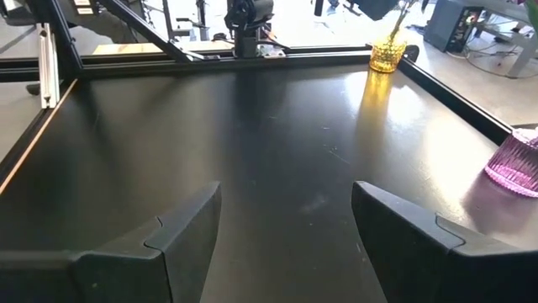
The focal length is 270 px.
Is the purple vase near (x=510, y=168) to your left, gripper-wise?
Nope.
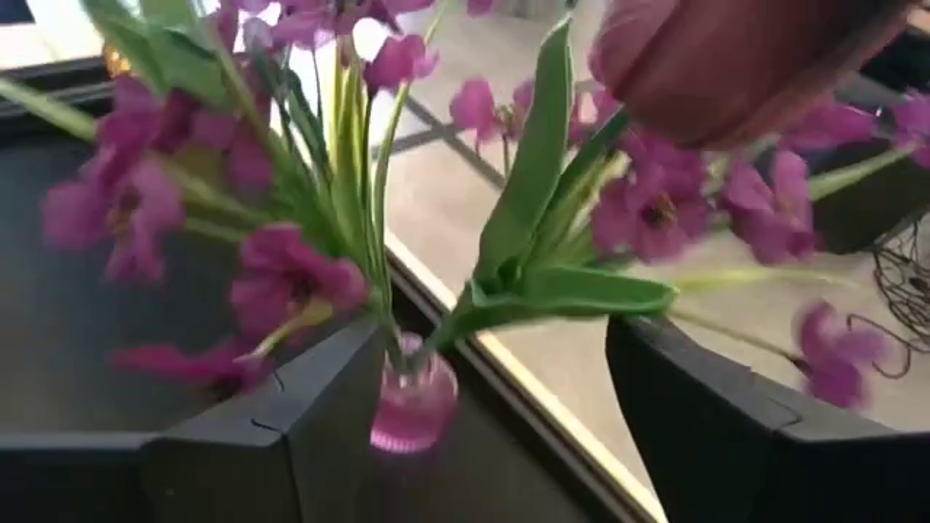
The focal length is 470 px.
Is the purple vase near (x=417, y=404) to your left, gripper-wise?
Yep.
